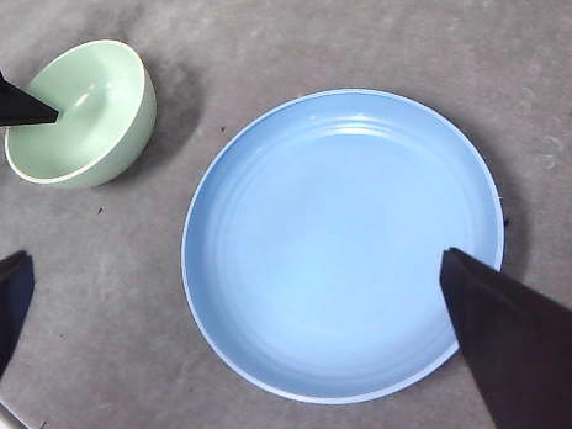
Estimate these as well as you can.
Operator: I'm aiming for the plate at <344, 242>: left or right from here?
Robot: right
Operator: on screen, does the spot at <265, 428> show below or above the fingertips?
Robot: below
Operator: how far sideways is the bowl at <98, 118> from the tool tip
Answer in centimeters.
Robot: left: 12.4 centimeters
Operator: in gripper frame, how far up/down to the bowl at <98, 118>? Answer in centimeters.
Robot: down: 9.5 centimeters
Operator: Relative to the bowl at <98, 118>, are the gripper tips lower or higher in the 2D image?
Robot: lower
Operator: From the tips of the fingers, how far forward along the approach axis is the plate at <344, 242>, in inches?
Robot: around 7.8 inches
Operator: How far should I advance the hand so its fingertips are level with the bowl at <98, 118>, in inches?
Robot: around 14.4 inches
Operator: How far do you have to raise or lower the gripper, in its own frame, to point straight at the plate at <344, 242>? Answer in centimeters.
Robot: down: 11.8 centimeters
